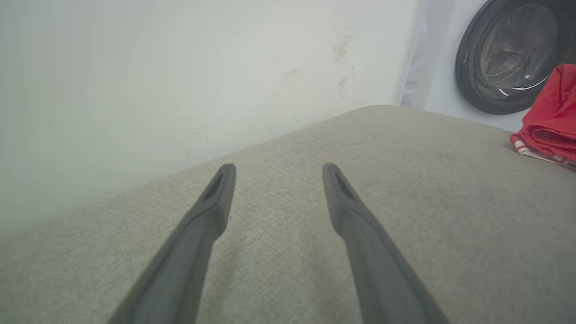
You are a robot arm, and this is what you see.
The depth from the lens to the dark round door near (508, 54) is 66.6 cm.
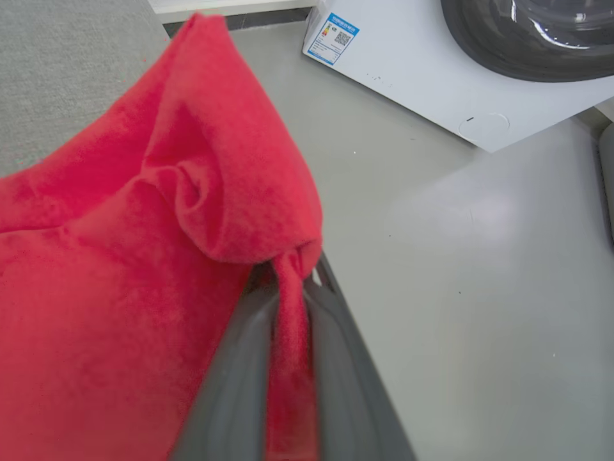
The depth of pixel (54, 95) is 16.4 cm.
